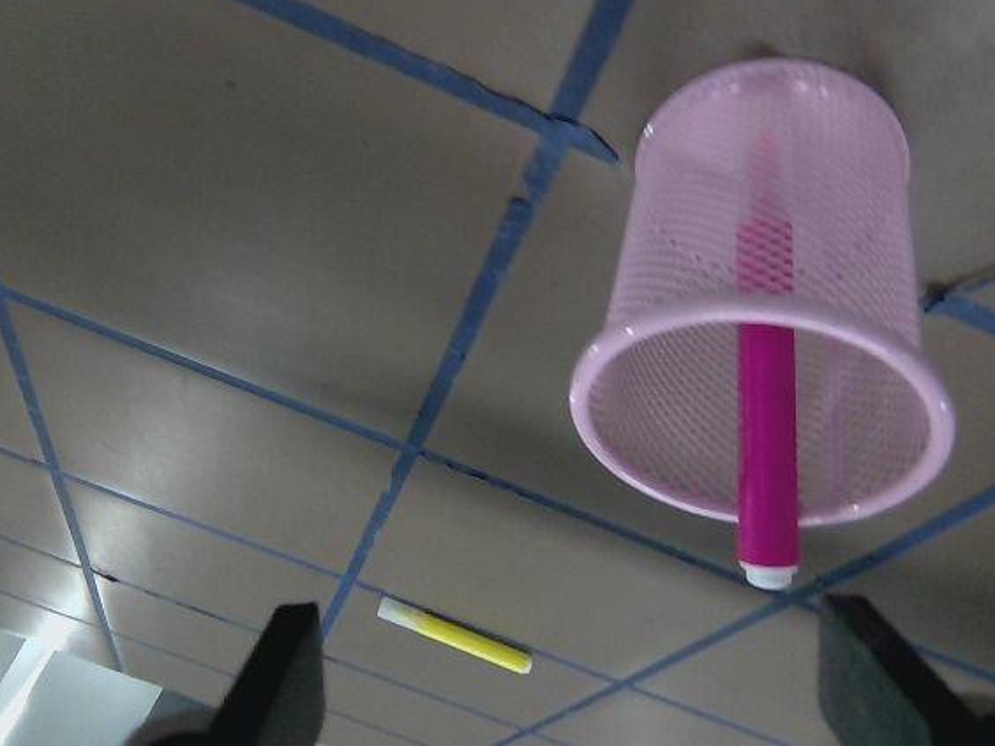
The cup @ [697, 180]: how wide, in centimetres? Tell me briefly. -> The real-world width of the cup @ [697, 180] is close to 7.9 centimetres.
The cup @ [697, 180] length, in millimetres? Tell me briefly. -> End to end, the cup @ [697, 180] spans about 140 millimetres.
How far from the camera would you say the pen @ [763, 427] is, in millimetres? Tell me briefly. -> The pen @ [763, 427] lies at roughly 208 millimetres from the camera.
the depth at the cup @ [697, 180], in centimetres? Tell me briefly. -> Relative to the camera, the cup @ [697, 180] sits at a depth of 20.9 centimetres.
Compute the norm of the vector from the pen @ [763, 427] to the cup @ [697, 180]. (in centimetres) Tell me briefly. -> The distance of the pen @ [763, 427] from the cup @ [697, 180] is about 6.5 centimetres.
